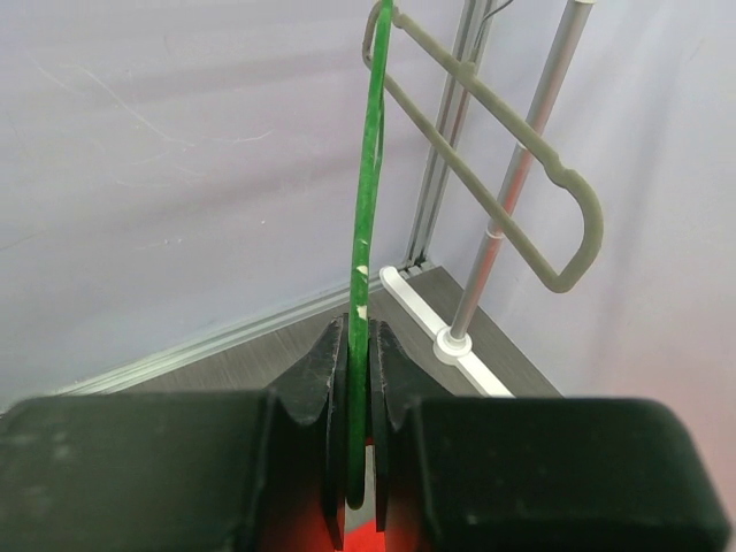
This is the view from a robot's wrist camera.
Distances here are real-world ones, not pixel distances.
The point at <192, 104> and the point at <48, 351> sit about 39.5 cm from each other.
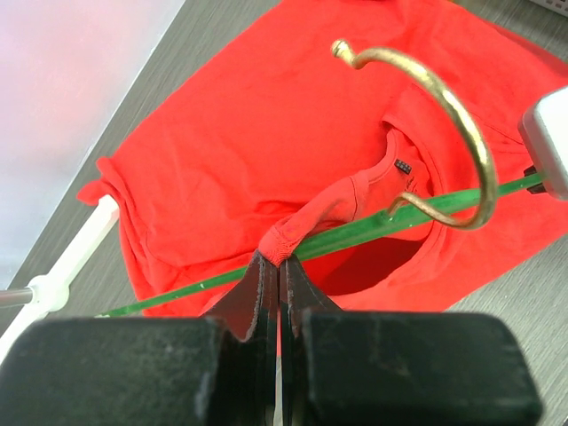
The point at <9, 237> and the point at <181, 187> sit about 28.7 cm from each other.
